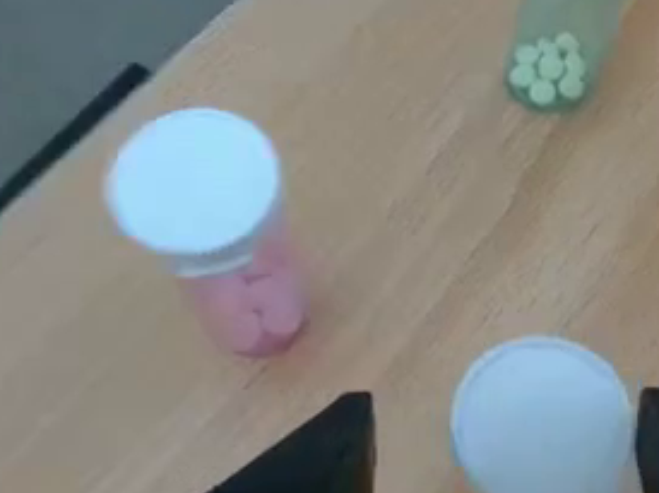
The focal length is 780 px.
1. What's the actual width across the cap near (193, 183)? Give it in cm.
2.5 centimeters.
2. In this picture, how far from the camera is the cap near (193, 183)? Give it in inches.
4.7 inches.
